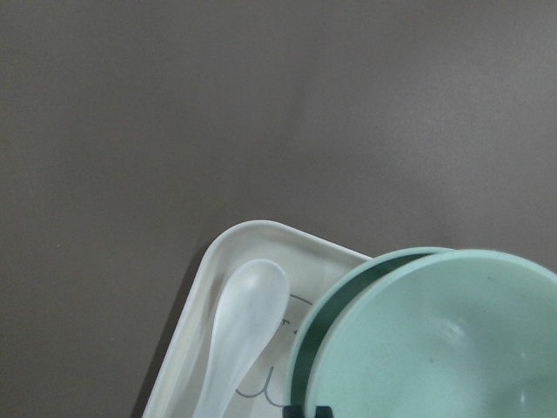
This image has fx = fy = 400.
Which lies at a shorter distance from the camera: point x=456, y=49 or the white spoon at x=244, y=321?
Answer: the white spoon at x=244, y=321
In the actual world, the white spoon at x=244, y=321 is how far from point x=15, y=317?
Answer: about 5.0 inches
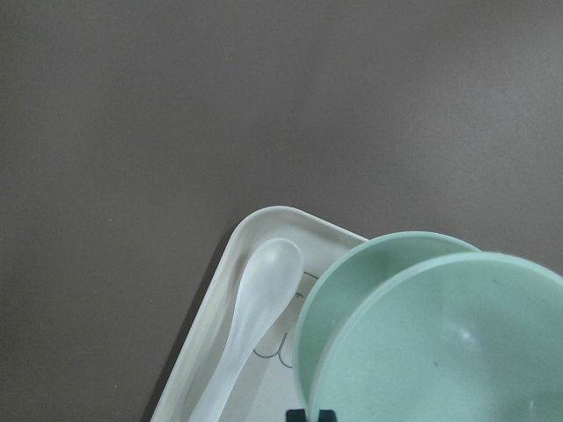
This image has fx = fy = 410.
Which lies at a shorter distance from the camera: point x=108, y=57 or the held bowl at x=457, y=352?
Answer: the held bowl at x=457, y=352
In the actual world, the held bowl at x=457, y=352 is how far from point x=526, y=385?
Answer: about 1.3 inches
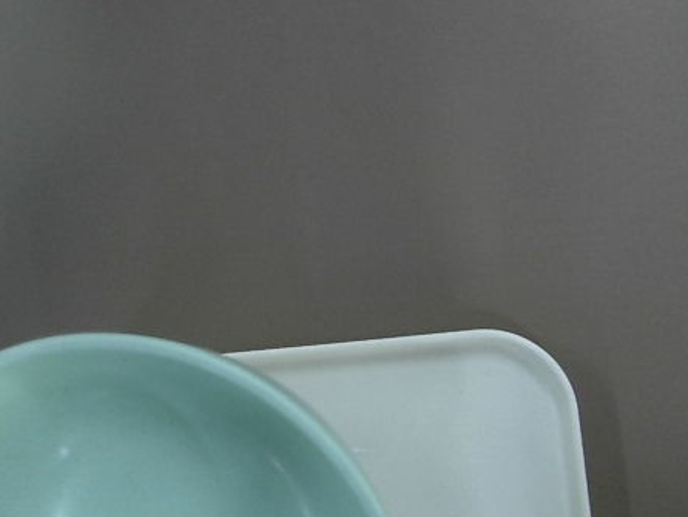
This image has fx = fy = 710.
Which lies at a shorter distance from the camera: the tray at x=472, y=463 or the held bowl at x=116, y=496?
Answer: the held bowl
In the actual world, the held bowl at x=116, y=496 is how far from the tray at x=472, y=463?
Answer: about 6.0 inches
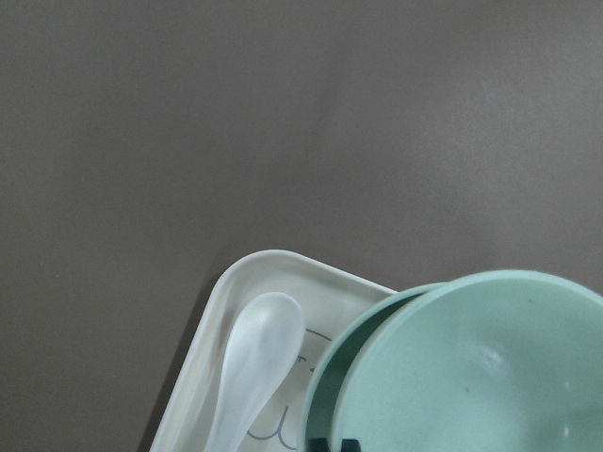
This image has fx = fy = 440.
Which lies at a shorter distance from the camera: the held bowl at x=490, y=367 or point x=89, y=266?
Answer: the held bowl at x=490, y=367
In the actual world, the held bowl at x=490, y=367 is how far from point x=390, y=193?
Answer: about 4.1 inches
